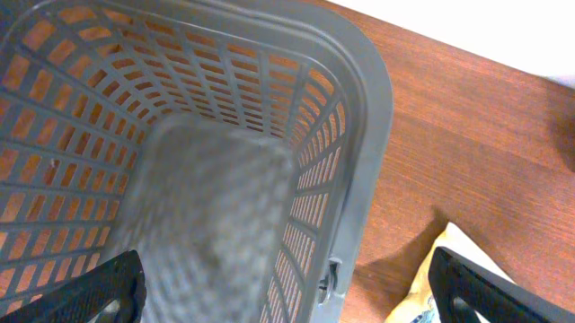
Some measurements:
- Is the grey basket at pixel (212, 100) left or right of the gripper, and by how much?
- 9.3 cm left
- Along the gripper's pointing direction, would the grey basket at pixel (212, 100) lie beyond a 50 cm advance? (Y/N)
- N
